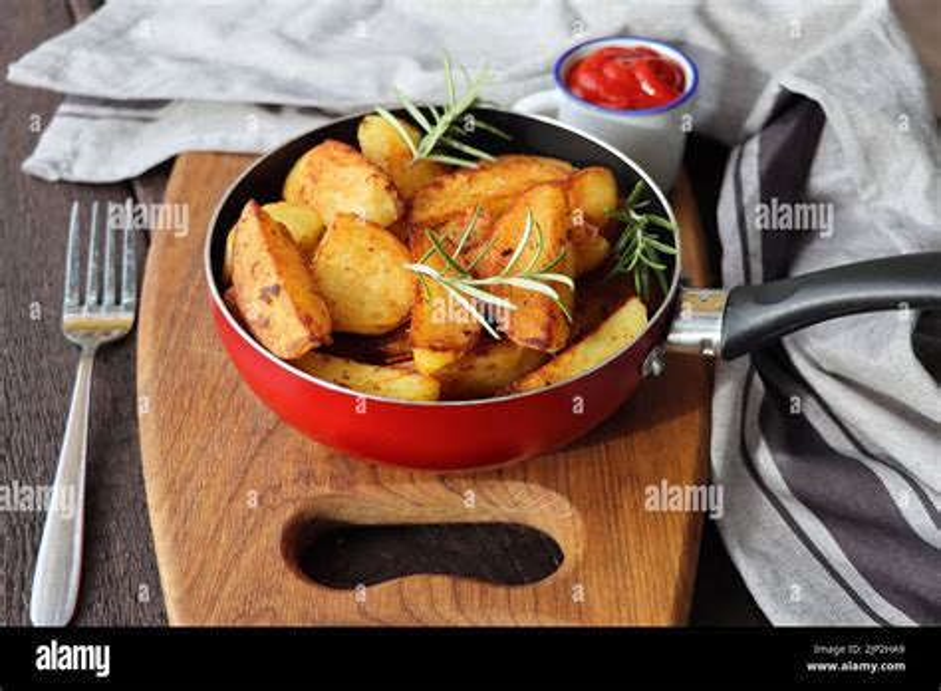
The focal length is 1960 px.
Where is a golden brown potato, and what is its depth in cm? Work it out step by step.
Location: (554, 243)
Opposite edges: (535, 187), (535, 348)
Apparent size = 348 - 187 = 161 px
True size: about 5.7 cm
Distance = focal length * true size / apparent size = 1960 * 5.7 / 161 = 69.4 cm
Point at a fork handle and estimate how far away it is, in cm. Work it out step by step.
Location: (64, 515)
Opposite edges: (50, 624), (88, 348)
Apparent size = sqrt((88 - 50)^2 + (624 - 348)^2) = 279 px
True size: about 10.3 cm
Distance = focal length * true size / apparent size = 1960 * 10.3 / 279 = 72.4 cm
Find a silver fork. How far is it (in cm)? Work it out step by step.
Location: (70, 473)
Opposite edges: (50, 624), (94, 203)
Apparent size = sqrt((94 - 50)^2 + (624 - 203)^2) = 423 px
True size: about 16.0 cm
Distance = focal length * true size / apparent size = 1960 * 16.0 / 423 = 74.1 cm
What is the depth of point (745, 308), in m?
0.726
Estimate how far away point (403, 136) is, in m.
0.779
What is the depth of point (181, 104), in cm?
92.4
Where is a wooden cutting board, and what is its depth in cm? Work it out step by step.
Location: (312, 487)
Opposite edges: (141, 427), (697, 539)
Apparent size = sqrt((697 - 141)^2 + (539 - 427)^2) = 567 px
True size: about 21.3 cm
Distance = focal length * true size / apparent size = 1960 * 21.3 / 567 = 73.6 cm
